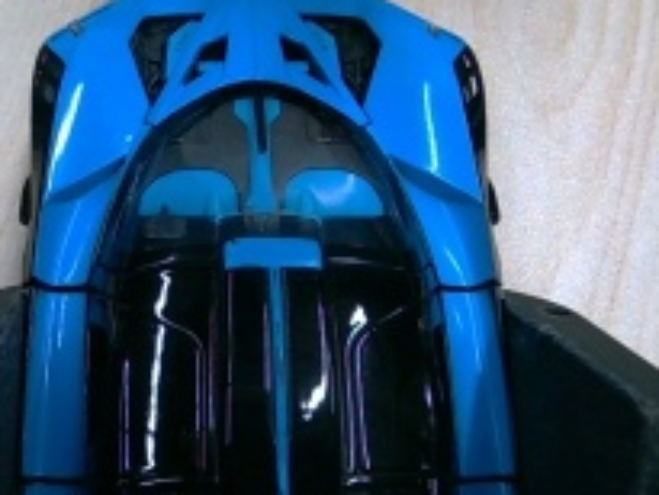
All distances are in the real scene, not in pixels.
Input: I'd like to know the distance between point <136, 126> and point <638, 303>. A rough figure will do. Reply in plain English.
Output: The 3D distance between point <136, 126> and point <638, 303> comes to 88 millimetres.
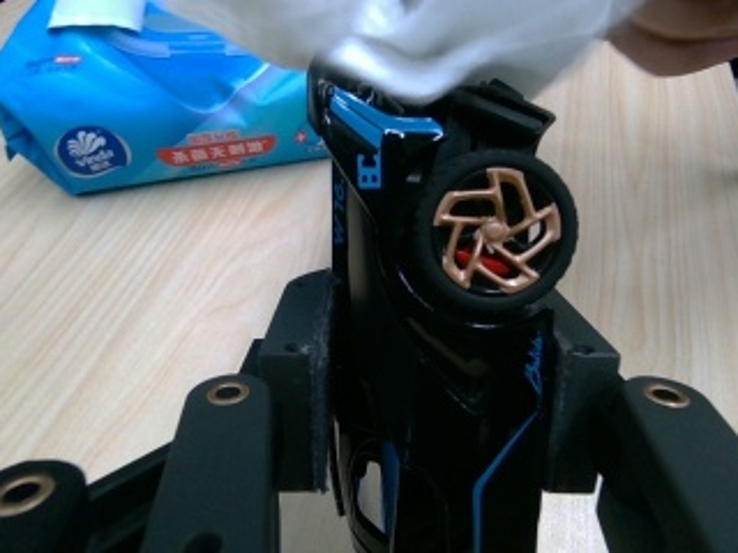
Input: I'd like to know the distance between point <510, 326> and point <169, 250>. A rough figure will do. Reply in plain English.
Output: The 3D distance between point <510, 326> and point <169, 250> comes to 215 millimetres.
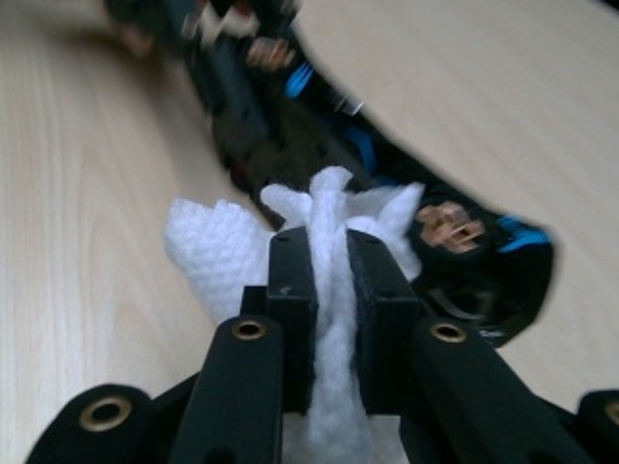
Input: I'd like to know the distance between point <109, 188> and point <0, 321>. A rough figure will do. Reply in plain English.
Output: The 3D distance between point <109, 188> and point <0, 321> comes to 66 millimetres.
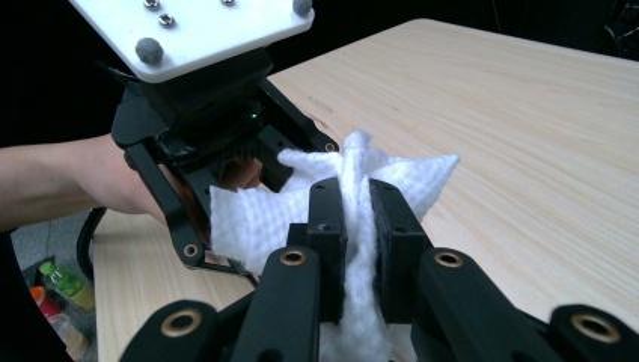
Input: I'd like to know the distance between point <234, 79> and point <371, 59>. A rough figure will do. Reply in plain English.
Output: The 3D distance between point <234, 79> and point <371, 59> comes to 436 millimetres.
